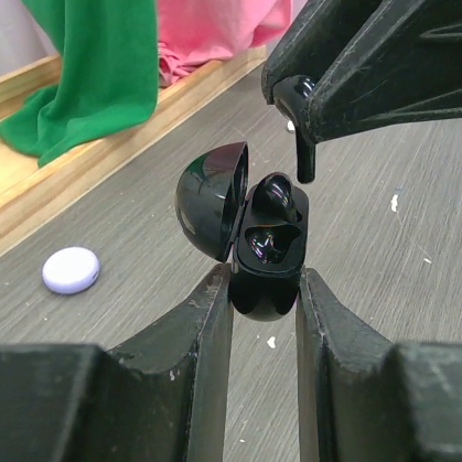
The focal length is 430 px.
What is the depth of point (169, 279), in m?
0.407
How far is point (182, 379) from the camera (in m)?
0.062
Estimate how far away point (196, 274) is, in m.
0.414
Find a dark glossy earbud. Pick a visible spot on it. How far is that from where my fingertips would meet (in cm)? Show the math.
Where the fingertips would meet: at (260, 275), depth ≈ 14.9 cm
Dark glossy earbud: at (272, 199), depth ≈ 12.9 cm
Forward = object depth - fingertip depth = 12.9 - 14.9 = -2.0 cm
Right of the fingertips ≈ 0.4 cm
Down from the fingertips ≈ -2.5 cm
Distance = √(forward² + right² + down²) = √((-2.0)² + 0.4² + (-2.5)²) = 3.2 cm
